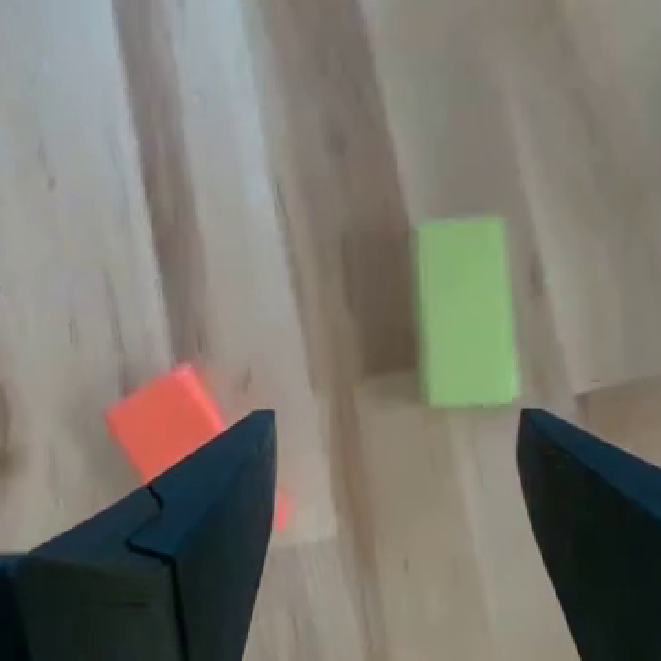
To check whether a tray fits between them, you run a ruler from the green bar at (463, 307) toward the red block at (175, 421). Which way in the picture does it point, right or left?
left
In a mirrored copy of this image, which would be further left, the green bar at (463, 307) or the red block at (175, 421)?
the green bar
